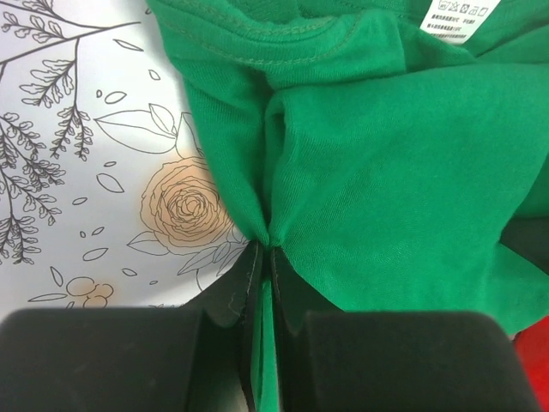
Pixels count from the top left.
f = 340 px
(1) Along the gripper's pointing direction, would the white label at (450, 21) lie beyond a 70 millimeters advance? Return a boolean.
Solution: false
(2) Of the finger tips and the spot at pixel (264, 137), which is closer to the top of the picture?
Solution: the spot at pixel (264, 137)
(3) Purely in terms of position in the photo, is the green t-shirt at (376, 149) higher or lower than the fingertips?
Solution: higher
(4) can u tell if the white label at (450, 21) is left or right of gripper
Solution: right
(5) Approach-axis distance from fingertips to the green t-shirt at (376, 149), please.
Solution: 12 millimeters
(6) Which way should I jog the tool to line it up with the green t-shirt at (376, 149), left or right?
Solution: right
